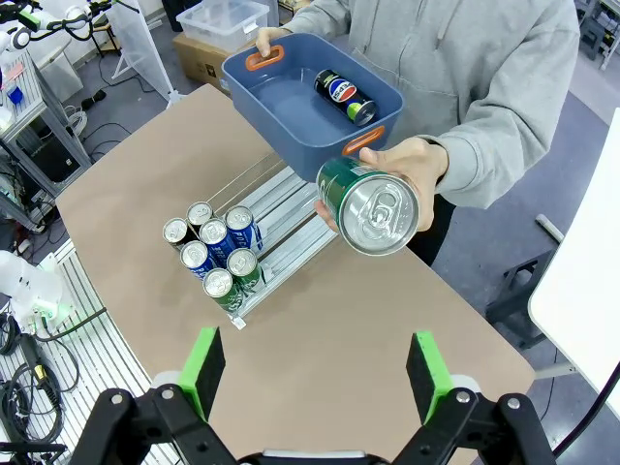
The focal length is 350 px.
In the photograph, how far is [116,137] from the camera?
6.700 feet

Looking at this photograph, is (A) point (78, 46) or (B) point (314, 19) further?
(A) point (78, 46)

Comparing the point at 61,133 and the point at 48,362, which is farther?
the point at 61,133

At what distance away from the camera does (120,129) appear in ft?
6.793

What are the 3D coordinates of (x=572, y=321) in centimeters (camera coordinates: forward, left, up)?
(65.1, -63.3, -19.4)

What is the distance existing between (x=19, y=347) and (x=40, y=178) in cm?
116.9

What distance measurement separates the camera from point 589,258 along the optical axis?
71.4cm

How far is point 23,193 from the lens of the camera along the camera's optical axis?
1614 millimetres

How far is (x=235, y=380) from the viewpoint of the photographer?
637mm

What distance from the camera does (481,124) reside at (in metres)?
0.469

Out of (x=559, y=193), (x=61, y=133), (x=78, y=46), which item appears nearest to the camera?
(x=61, y=133)

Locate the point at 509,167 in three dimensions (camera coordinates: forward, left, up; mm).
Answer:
(453, -299, 110)

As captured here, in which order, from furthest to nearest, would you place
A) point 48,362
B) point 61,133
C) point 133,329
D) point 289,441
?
point 61,133 → point 48,362 → point 133,329 → point 289,441

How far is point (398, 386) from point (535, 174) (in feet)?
6.347

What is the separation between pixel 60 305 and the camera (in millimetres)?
821

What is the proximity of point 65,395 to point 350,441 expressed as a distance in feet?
2.517

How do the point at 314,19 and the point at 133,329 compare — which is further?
the point at 133,329

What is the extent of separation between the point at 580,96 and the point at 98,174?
354.2 cm

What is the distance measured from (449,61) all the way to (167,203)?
69.4cm

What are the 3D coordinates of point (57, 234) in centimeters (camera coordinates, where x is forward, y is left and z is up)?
(173.7, 153.2, 3.4)

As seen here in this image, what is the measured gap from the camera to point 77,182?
84.6cm

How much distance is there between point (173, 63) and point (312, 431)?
107.16 inches

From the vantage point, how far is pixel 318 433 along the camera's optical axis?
0.591 metres
